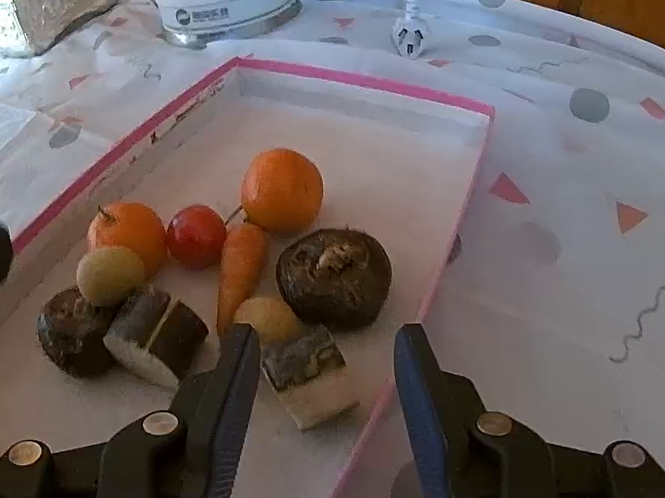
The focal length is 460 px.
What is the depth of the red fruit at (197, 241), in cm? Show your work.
Real size ~ 3.1 cm
Opposite edges: (197, 204), (197, 270)
Apparent size = 270 - 204 = 66 px
Depth = focal length * real size / apparent size = 460 * 3.1 / 66 = 21.6 cm
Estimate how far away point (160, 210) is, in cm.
24.4
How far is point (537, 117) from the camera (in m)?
0.29
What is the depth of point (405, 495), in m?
0.14
